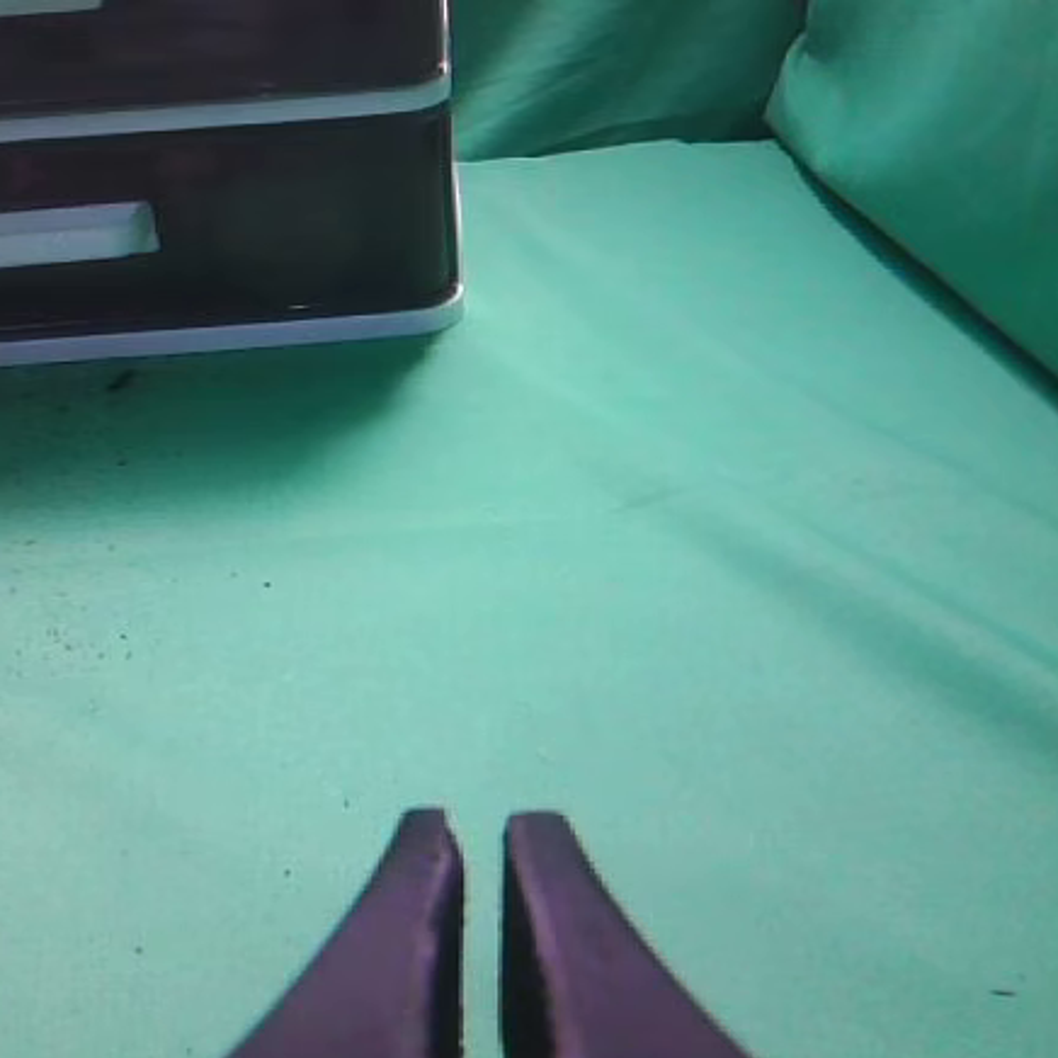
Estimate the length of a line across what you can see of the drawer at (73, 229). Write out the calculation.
Actual span ≈ 7.7 cm
Endpoints: (67, 141), (82, 332)
Apparent span = sqrt((82 - 67)^2 + (332 - 141)^2) = 192 px
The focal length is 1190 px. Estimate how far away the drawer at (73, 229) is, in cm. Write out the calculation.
Distance = focal length * actual span / apparent span = 1190 * 7.7 / 192 = 47.7 cm
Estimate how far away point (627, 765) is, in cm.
31.0
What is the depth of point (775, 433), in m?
0.425
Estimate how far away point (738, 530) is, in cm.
38.2
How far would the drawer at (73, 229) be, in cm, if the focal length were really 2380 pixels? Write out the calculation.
Distance = focal length * actual span / apparent span = 2380 * 7.7 / 192 = 95.4 cm
